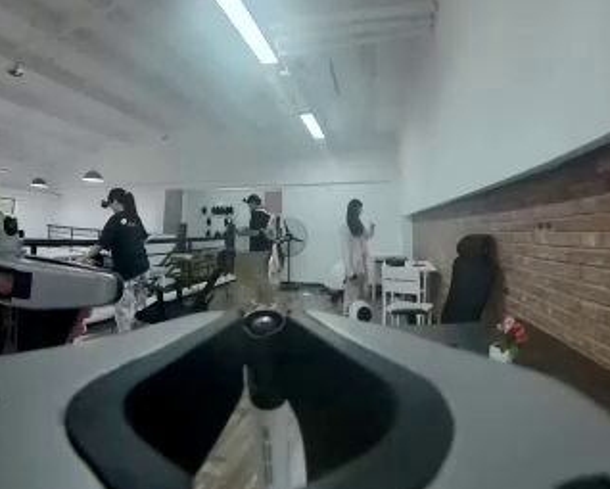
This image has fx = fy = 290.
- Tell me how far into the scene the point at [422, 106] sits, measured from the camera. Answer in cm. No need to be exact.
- Approximately 278 cm
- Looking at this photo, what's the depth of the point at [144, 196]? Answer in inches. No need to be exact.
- Approximately 218 in
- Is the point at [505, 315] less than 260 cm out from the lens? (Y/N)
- Y
